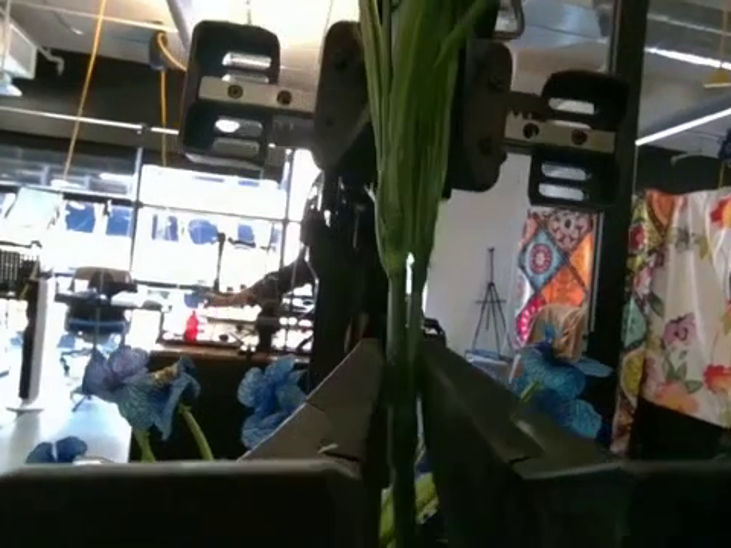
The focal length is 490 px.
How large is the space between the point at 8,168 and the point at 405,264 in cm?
530.3

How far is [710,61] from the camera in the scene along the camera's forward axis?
326.8cm

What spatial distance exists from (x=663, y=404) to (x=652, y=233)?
900 mm

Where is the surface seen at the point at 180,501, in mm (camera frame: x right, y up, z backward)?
(-13, -16, -35)

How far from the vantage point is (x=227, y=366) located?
176.5cm

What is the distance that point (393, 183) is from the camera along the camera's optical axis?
0.106 meters

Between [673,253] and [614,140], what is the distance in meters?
2.774

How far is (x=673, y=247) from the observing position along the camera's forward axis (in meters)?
2.549

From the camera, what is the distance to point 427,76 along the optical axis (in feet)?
0.348

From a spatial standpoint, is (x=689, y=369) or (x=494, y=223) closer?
(x=689, y=369)

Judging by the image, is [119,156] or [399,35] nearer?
[399,35]

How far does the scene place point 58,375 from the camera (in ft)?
12.533

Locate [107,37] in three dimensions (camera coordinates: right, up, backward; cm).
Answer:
(-226.9, 208.0, -426.4)

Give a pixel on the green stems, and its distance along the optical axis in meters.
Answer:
(399, 229), 0.105 meters

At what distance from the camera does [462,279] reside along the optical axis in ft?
16.257

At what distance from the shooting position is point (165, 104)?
15.047ft

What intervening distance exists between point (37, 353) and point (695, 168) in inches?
239.15

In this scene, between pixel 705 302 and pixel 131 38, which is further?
pixel 131 38
